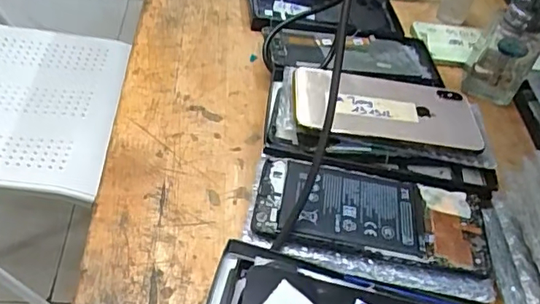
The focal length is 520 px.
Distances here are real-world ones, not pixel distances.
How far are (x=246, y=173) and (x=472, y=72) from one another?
259 mm

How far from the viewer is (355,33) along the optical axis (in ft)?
1.782

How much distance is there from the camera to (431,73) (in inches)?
20.95

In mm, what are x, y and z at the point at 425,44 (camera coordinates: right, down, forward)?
(166, -114, 560)

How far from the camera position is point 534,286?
1.139 ft

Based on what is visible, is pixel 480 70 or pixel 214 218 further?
pixel 480 70

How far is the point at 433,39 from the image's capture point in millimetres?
576

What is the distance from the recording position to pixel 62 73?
88.8 centimetres

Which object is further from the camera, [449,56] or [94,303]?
[449,56]

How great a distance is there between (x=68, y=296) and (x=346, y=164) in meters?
0.818

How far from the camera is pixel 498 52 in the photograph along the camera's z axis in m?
0.512

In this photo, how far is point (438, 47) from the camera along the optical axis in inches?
22.53

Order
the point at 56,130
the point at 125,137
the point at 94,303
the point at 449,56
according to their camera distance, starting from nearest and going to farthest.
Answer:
the point at 94,303 → the point at 125,137 → the point at 449,56 → the point at 56,130

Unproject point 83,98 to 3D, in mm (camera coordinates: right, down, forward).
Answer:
(-302, -87, 849)

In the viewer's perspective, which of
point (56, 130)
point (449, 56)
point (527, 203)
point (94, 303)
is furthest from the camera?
point (56, 130)

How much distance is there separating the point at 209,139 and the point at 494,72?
29.5cm

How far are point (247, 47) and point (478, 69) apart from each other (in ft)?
0.757

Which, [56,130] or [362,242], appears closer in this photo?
[362,242]

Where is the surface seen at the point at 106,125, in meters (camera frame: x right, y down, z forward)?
(-0.252, -0.041, 0.810)

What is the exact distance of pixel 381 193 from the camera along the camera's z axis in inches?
14.96

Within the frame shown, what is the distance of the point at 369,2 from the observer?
1.961 feet

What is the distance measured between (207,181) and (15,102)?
21.46 inches

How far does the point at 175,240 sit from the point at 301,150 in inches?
4.62
